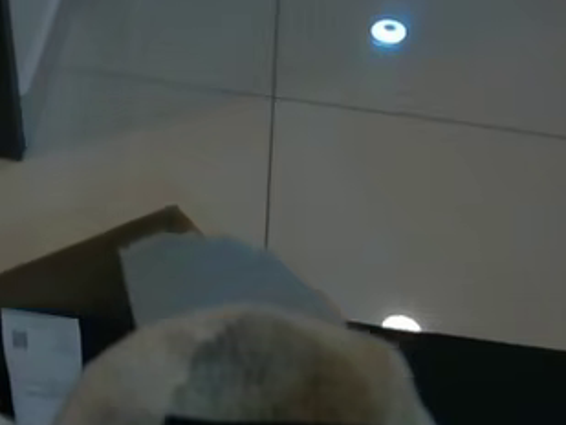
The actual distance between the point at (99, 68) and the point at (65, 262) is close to 478 mm.
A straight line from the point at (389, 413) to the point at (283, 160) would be 896 mm long.
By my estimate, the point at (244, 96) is 1045 mm from the camera.
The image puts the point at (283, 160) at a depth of 978 mm.
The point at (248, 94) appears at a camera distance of 1049 mm.
